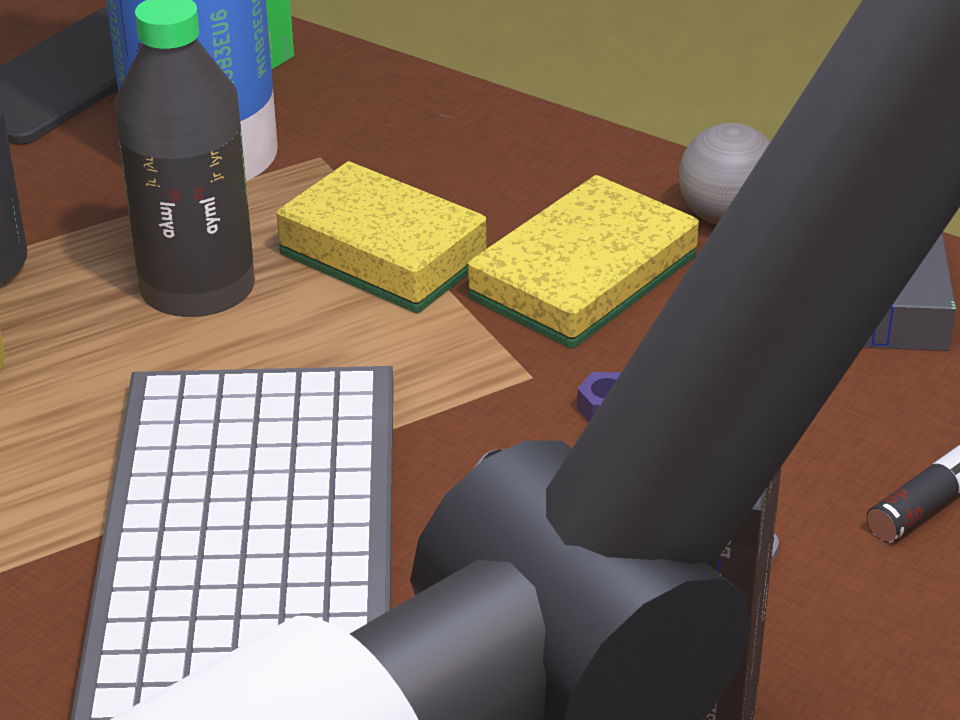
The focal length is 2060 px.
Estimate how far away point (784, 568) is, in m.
0.929
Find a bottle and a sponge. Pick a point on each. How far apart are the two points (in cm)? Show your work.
Bottle: at (183, 168), depth ≈ 102.7 cm
Sponge: at (381, 236), depth ≈ 108.9 cm
Offset across the image ≈ 10.0 cm
Depth offset = 108.9 - 102.7 = 6.2 cm
Total distance = √(offset across the image² + depth offset²) = √(10.0² + 6.2²) = 11.8 cm
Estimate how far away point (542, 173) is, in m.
1.191
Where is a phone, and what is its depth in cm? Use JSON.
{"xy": [58, 78], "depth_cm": 126.7}
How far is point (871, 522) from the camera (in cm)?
94.2
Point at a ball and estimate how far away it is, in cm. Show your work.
Location: (718, 167)
Opposite edges: (689, 205), (741, 124)
Span in pixels = √((741 - 689)² + (205 - 124)²) = 96 px
Real span ≈ 5.2 cm
Distance from the camera = focal length × real span / span in pixels = 2060 × 5.2 / 96 = 111.6 cm
